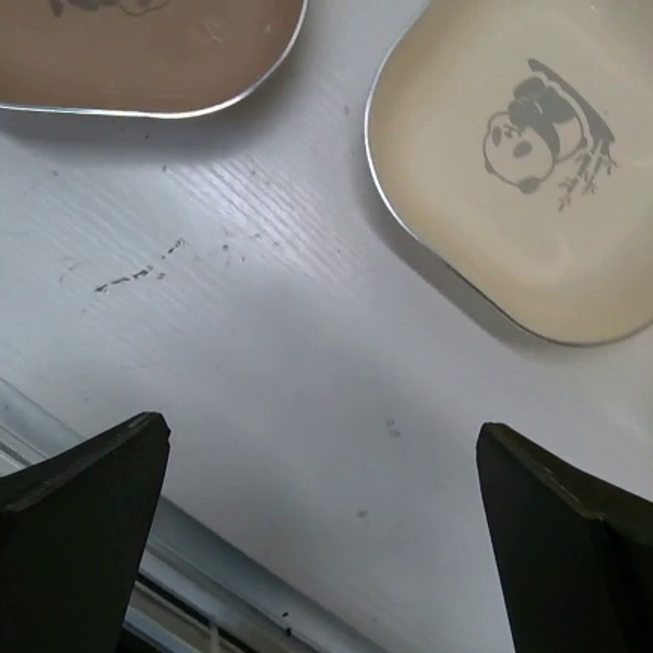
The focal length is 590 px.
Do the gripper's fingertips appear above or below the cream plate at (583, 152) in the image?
below
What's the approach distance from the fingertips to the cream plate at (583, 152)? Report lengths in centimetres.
~14.7 centimeters
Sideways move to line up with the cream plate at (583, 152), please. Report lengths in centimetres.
right 10.7 centimeters
